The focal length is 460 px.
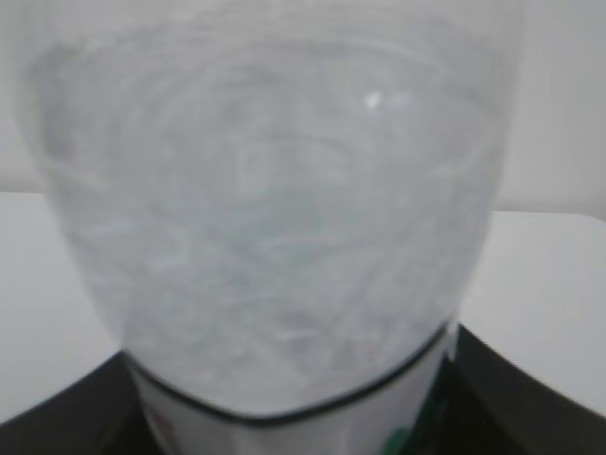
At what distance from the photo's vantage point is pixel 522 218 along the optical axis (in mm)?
428

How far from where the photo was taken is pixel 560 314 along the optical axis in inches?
13.15

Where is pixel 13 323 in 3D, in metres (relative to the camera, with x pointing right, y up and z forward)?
(-0.201, -0.078, 0.323)

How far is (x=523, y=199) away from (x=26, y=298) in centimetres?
42.2

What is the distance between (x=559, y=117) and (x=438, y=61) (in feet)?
0.385

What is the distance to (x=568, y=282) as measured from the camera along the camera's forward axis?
1.186ft

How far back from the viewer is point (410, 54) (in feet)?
1.146

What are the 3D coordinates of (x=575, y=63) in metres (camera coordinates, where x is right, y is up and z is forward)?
(0.206, 0.112, 0.358)

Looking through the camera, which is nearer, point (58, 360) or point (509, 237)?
point (58, 360)

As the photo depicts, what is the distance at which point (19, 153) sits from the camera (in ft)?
1.411

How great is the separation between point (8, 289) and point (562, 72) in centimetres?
45.3

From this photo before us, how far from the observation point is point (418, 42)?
34.6cm

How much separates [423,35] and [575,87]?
131 mm

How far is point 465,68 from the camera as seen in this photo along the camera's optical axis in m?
0.351

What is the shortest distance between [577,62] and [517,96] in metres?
0.047

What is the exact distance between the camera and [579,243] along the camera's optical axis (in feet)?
1.311

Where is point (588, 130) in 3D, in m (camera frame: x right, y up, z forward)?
(0.234, 0.066, 0.387)

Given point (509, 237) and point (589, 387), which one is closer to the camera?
point (589, 387)

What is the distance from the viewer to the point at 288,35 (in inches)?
13.38

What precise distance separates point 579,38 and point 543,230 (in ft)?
0.525
